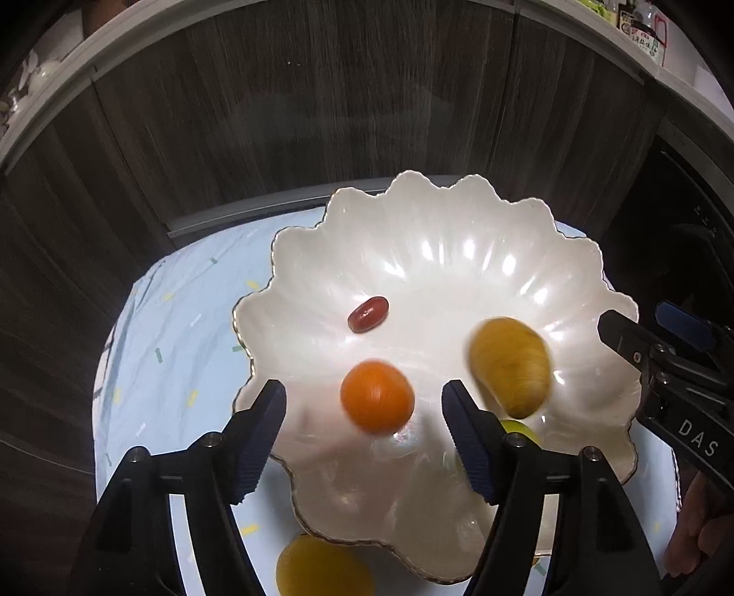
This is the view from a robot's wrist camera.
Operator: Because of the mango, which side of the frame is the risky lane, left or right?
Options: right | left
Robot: right
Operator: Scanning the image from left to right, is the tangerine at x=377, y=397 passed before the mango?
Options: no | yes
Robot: yes
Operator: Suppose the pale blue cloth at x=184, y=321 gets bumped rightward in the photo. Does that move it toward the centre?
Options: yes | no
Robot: yes
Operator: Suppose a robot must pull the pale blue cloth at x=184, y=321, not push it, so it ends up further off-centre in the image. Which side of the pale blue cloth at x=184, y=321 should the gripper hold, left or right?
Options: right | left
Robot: left
